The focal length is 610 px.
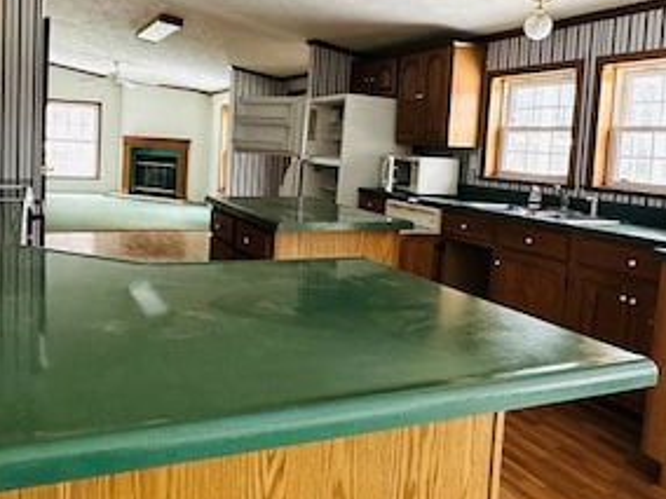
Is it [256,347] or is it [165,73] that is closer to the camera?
[256,347]

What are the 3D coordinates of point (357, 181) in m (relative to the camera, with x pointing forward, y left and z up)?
(5.42, -0.18, 0.63)

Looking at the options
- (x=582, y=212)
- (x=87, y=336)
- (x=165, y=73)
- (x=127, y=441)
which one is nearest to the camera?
(x=127, y=441)

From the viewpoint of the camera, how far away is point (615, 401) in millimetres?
3400

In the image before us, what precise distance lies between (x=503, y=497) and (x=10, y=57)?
3522mm

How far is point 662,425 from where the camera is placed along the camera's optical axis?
2.59m

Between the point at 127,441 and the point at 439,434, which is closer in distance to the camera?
the point at 127,441

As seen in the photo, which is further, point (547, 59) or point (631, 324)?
point (547, 59)

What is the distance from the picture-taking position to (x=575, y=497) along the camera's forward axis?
2.50 m

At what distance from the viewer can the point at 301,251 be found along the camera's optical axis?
9.35 ft

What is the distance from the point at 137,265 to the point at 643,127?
3557 mm

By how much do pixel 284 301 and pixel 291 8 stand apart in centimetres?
392

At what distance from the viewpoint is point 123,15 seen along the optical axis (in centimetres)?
552

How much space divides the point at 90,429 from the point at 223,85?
33.5ft

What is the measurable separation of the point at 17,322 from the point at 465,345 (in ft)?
2.28

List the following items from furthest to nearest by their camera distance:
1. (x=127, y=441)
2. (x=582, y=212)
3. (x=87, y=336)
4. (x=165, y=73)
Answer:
(x=165, y=73) > (x=582, y=212) > (x=87, y=336) > (x=127, y=441)

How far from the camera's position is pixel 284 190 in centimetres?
641

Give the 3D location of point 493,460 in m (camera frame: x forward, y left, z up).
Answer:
(1.20, -0.28, -0.38)

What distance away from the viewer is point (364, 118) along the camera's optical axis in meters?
5.39

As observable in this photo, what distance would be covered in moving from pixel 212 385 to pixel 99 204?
963cm

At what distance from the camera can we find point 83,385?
0.70 metres

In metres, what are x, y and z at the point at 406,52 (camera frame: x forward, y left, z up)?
(5.48, -0.63, 1.80)

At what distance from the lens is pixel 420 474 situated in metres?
1.13
